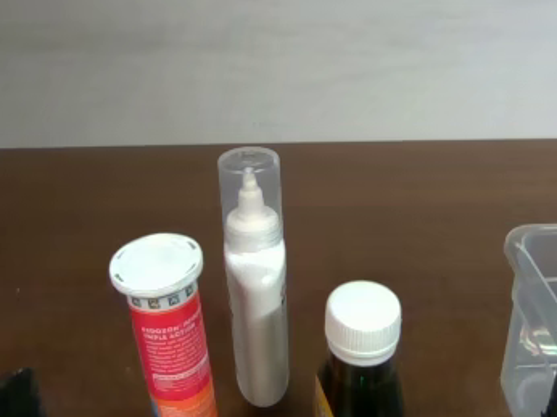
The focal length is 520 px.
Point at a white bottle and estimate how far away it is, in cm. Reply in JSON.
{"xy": [255, 243], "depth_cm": 25.4}
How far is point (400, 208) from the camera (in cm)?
49.1
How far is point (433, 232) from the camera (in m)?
0.453
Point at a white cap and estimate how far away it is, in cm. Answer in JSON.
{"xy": [361, 313], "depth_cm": 20.0}
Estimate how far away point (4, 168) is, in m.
0.589
